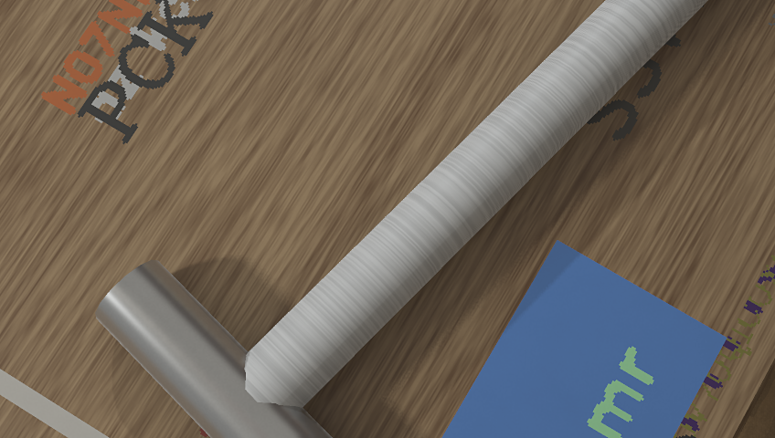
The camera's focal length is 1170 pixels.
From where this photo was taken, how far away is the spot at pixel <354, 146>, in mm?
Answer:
404
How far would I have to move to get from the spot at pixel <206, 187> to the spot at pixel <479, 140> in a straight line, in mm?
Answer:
95
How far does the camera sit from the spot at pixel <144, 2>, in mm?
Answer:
415
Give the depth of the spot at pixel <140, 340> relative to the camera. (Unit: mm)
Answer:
365
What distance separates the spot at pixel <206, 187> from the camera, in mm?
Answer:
401
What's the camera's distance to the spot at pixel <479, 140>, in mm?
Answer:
379
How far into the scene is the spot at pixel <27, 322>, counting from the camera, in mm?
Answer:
391
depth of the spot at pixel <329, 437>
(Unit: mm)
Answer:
367
